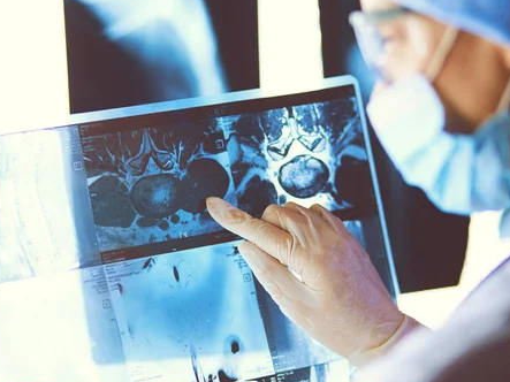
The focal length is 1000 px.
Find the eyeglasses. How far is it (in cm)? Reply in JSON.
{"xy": [373, 35], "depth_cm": 74.4}
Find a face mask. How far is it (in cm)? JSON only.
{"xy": [453, 153], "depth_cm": 74.0}
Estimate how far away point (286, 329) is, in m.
0.885
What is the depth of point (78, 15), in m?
0.834
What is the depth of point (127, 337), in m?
0.841
